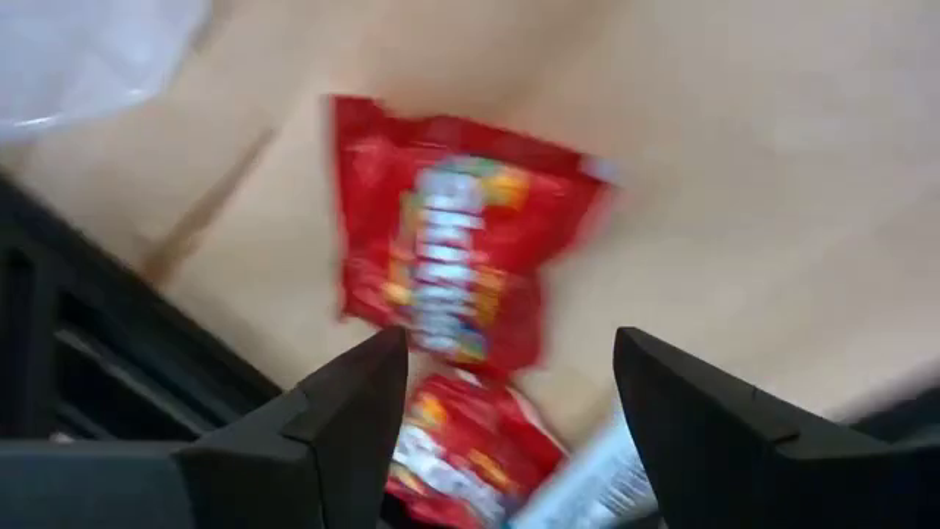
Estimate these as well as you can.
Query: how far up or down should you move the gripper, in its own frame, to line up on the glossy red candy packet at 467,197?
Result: 0.030 m up
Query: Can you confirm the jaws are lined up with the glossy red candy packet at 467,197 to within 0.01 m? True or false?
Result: false
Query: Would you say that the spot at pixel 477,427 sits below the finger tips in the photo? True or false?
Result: true
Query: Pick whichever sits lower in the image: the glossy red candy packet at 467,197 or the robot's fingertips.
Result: the robot's fingertips
